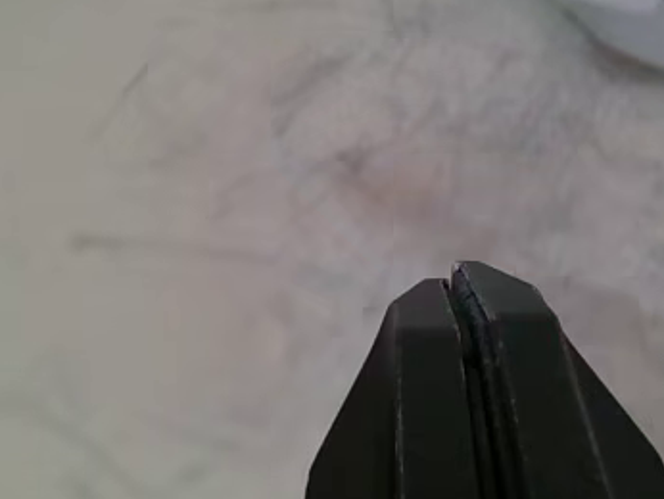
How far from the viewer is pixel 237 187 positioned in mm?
160

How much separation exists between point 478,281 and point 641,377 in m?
0.06

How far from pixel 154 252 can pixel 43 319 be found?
0.03 metres

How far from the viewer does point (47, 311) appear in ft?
0.51

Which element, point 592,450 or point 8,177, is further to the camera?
point 8,177

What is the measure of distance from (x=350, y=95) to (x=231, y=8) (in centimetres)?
3.7

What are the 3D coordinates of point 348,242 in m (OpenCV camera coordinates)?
(0.003, -0.001, 0.152)

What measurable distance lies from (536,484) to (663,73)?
12.0cm

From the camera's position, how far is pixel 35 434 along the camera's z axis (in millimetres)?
147

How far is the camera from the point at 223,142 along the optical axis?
0.16 metres

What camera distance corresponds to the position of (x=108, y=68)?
174 millimetres

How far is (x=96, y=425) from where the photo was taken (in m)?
0.15

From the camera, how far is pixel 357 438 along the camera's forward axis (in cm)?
6.9

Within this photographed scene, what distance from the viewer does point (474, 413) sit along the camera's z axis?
0.229 ft

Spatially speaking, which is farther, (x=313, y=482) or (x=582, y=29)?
(x=582, y=29)

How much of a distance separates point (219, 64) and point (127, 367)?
69 millimetres

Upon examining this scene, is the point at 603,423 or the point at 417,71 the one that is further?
the point at 417,71

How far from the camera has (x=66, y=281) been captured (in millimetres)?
158

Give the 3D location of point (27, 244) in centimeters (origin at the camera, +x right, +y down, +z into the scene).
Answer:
(-6.3, -0.1, 16.2)

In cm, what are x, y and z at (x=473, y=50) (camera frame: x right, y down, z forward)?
(3.1, -4.3, 16.3)

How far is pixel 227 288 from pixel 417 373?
8.5 centimetres
